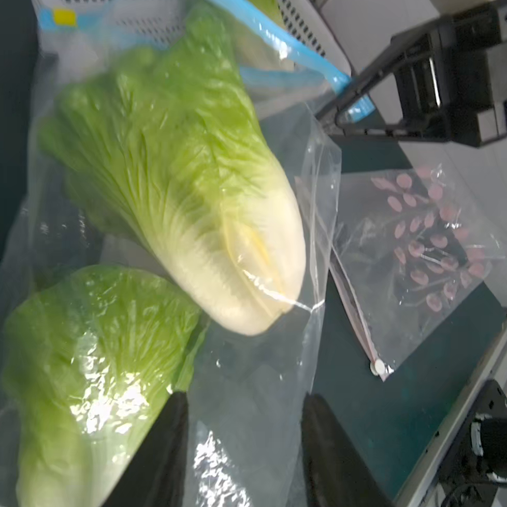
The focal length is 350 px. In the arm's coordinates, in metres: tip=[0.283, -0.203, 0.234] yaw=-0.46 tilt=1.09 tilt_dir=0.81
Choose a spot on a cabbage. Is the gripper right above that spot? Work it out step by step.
Cabbage: at (105, 337)
Where the gripper would land: (98, 432)
Gap right in the picture ≈ -0.030 m (as if seen from straight overhead; perspective puts the point's pixel right of the landing spot)
Gap up in the picture ≈ 0.030 m
Picture right, in the arm's axes = (cos(yaw), sin(yaw)) = (cos(-0.46), sin(-0.46)) = (0.896, -0.444)
Picture up, in the arm's axes = (-sin(yaw), cos(yaw)) = (0.444, 0.896)
Move = gap right · picture right + gap up · picture up = -0.030 · (0.896, -0.444) + 0.030 · (0.444, 0.896) = (-0.014, 0.040) m
Target = tip + move = (0.283, -0.203) + (-0.014, 0.040) = (0.269, -0.163) m
Length of the move = √((-0.014)² + 0.040²) = 0.042 m
Lined up (within 0.02 m)? 0.042 ≥ 0.02, so no
